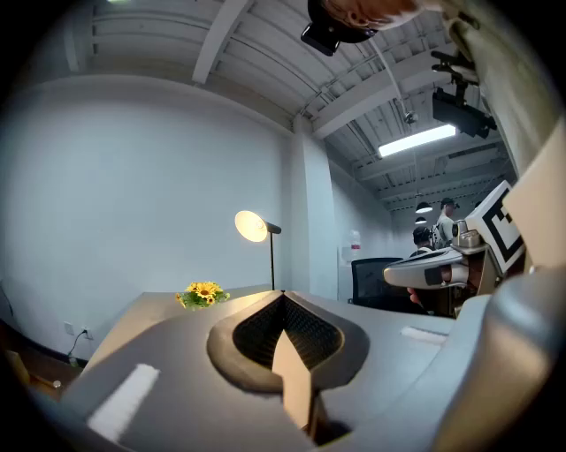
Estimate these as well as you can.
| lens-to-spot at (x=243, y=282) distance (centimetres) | 106 |
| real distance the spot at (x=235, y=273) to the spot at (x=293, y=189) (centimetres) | 112 |
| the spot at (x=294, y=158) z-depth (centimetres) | 165 |
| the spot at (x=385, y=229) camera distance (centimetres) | 461 |
